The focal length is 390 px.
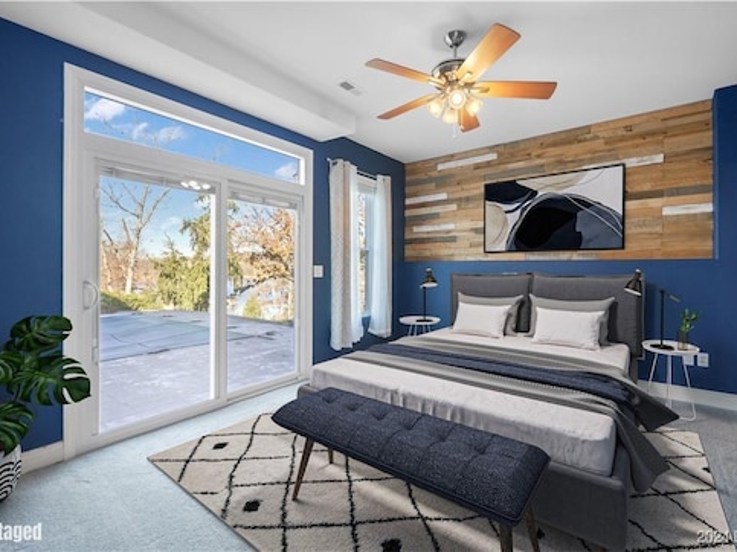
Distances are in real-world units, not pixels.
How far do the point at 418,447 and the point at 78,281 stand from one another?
2.40 m

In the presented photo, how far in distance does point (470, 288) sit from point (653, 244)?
182 cm

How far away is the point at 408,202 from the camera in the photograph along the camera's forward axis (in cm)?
534

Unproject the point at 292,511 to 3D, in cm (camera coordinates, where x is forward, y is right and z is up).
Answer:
(194, -37, -116)

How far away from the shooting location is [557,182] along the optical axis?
13.1ft

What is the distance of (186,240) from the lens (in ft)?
10.5

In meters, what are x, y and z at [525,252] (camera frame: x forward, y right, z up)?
(4.23, 1.77, 0.27)

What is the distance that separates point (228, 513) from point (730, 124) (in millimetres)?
4504

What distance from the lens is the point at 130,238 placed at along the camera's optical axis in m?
2.92

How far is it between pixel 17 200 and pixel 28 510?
1662 millimetres

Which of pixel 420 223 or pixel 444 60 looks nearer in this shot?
pixel 444 60

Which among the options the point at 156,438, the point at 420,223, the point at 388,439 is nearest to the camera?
the point at 388,439

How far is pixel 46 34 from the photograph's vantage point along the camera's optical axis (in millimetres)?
2432

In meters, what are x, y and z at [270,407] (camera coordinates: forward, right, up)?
(3.37, -0.82, -1.13)

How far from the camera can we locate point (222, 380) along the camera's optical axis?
11.1ft

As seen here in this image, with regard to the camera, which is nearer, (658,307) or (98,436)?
(98,436)

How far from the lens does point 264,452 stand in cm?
256

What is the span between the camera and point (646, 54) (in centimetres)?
257

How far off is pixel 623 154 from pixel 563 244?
1.01 meters

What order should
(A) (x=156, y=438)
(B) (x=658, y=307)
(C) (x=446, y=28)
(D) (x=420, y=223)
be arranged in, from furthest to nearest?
(D) (x=420, y=223) > (B) (x=658, y=307) > (A) (x=156, y=438) > (C) (x=446, y=28)

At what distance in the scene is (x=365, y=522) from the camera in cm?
184

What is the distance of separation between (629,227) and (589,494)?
2.97 m
